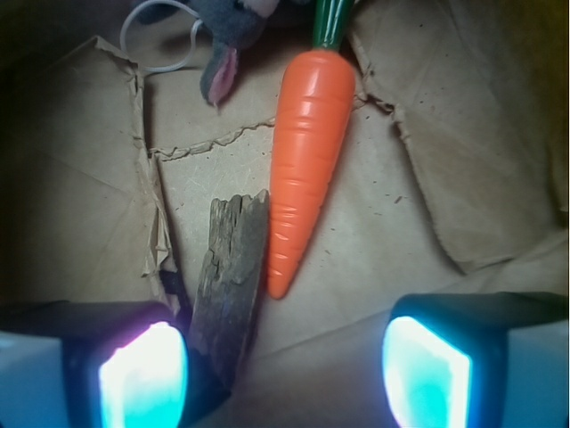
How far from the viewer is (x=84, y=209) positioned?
124mm

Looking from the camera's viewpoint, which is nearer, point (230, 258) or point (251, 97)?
point (230, 258)

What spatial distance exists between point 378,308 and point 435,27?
0.129 meters

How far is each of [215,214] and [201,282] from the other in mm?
27

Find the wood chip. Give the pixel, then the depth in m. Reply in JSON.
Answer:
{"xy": [232, 282], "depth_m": 0.108}

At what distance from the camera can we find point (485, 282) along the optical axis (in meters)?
0.107

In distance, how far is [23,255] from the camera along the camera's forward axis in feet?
0.401

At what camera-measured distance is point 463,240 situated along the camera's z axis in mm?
111

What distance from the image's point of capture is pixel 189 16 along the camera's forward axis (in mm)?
130

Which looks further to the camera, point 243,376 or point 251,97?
point 251,97

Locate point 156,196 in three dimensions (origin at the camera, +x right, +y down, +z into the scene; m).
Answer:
(-0.047, -0.009, 0.121)

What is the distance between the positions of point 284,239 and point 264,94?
0.068 metres

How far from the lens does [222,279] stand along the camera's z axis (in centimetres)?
10.9

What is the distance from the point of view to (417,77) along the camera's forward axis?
0.126 metres

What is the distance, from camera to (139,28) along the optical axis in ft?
0.442

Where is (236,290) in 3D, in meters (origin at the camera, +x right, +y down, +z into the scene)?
(-0.013, 0.026, 0.107)

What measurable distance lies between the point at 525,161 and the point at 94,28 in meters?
0.206
